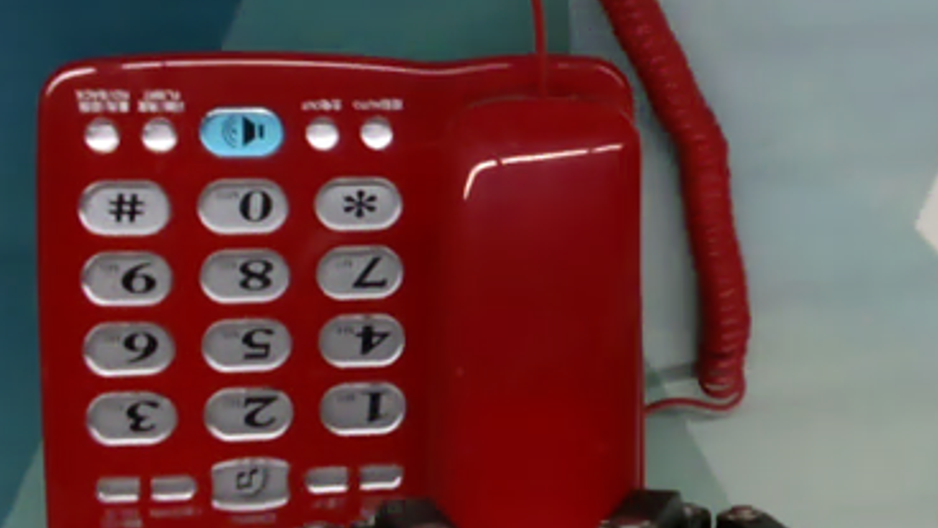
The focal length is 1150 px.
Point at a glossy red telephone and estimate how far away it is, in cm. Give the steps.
Position in the image: (342, 225)
Endpoints: (41, 348), (726, 169)
Span in pixels = √((726 − 41)² + (348 − 169)²) = 708 px
True span ≈ 19.7 cm
Depth = focal length × true span / span in pixels = 1150 × 19.7 / 708 = 32.0 cm
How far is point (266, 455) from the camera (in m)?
0.307
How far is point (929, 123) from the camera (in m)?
0.355
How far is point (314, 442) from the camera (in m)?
0.309
